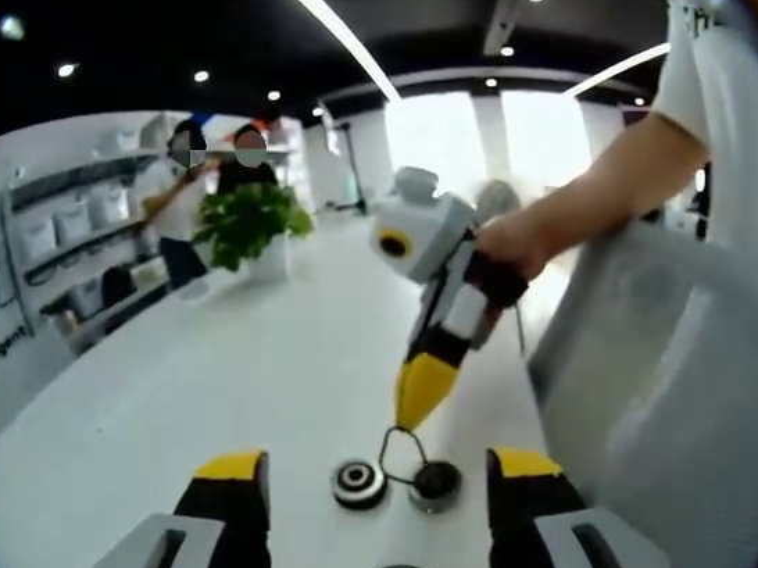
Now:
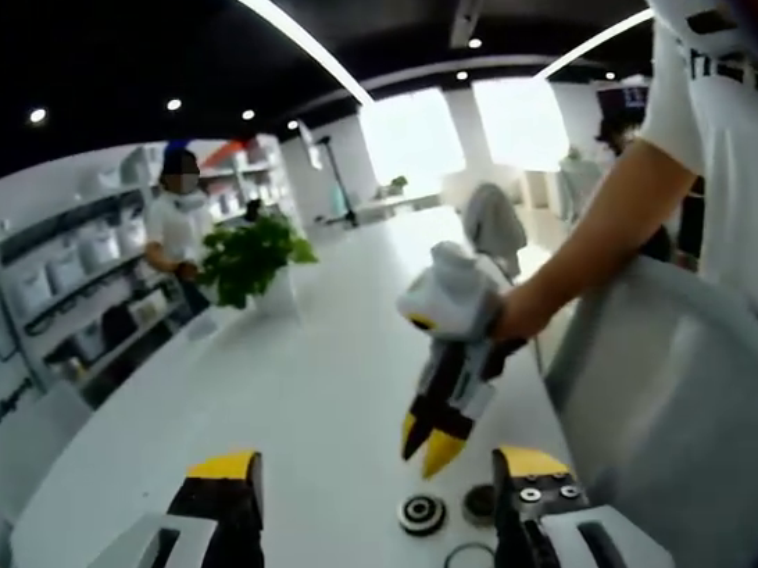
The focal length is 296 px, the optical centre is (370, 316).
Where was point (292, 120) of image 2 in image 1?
[317, 106]
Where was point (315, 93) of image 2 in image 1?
[344, 83]
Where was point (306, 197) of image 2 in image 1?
[320, 183]
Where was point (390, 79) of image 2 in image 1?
[420, 78]
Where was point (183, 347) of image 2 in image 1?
[174, 305]
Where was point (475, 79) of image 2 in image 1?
[504, 88]
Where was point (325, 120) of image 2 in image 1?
[350, 110]
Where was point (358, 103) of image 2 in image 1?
[386, 98]
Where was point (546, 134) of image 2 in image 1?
[568, 150]
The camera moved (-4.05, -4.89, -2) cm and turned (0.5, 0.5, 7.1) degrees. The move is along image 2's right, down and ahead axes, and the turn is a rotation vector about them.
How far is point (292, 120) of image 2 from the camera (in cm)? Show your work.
Match in image 1: (317, 106)
Lens distortion: too large to triangulate
Depth: about 427.4 cm
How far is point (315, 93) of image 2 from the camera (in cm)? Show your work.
Match in image 1: (344, 83)
Lens distortion: too large to triangulate
Depth: about 356.8 cm
